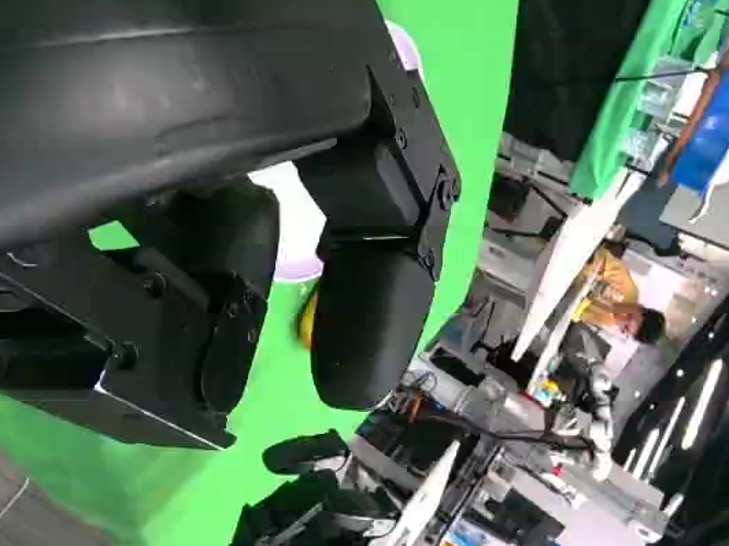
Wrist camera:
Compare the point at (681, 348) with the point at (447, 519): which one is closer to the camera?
point at (447, 519)
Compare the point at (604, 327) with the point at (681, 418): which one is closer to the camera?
point at (604, 327)
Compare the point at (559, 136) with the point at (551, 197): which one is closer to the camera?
point at (559, 136)
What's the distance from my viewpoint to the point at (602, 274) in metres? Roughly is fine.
2.2
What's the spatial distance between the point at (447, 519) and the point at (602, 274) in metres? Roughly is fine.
1.2
